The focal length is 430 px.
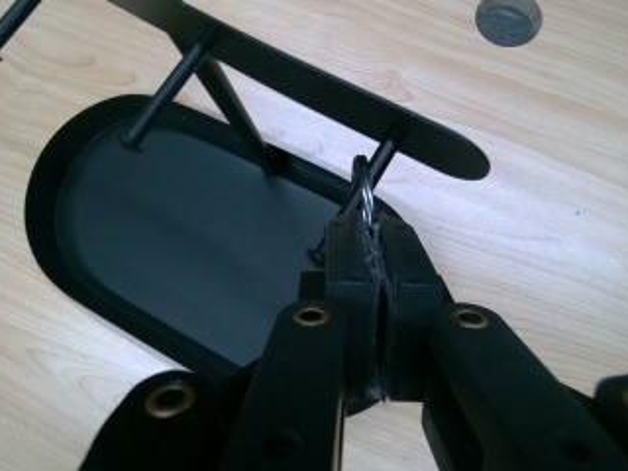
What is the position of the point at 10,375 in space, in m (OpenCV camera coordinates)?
(-0.220, 0.102, 0.317)

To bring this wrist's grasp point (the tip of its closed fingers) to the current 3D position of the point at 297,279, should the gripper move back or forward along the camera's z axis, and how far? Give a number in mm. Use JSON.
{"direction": "forward", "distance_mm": 188}

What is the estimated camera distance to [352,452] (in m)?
0.277

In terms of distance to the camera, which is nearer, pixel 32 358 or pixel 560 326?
pixel 560 326

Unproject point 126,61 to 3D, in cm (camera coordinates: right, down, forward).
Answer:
(-15.3, -14.2, 35.4)

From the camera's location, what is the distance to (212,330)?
301 mm

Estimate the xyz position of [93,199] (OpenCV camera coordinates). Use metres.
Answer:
(-0.169, -0.028, 0.333)

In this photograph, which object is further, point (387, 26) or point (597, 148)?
point (387, 26)

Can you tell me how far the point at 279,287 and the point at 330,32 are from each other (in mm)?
204

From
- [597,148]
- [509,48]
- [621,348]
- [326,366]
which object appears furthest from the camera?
[509,48]

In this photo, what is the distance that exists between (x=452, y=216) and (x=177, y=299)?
204 mm

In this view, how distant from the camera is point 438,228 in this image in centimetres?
29.6

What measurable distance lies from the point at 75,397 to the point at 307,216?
0.685 ft

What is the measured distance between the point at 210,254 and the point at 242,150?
80 mm

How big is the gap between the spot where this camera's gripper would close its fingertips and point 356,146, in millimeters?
218

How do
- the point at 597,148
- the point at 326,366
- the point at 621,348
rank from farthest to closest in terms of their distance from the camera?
the point at 597,148
the point at 621,348
the point at 326,366

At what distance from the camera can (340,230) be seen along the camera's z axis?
0.108 meters

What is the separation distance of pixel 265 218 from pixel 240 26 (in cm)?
16.3

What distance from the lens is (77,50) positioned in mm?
362

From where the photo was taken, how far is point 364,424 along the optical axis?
279 millimetres

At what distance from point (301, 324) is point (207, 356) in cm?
24.5

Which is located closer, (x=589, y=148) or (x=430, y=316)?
(x=430, y=316)

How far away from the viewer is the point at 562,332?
10.75 inches

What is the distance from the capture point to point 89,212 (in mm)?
332

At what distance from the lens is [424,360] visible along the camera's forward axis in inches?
3.15

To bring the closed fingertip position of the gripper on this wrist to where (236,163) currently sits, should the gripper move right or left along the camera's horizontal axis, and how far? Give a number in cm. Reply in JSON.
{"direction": "left", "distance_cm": 7.1}

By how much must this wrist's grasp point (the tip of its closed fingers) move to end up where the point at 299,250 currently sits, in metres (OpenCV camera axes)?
(-0.023, 0.004, 0.192)
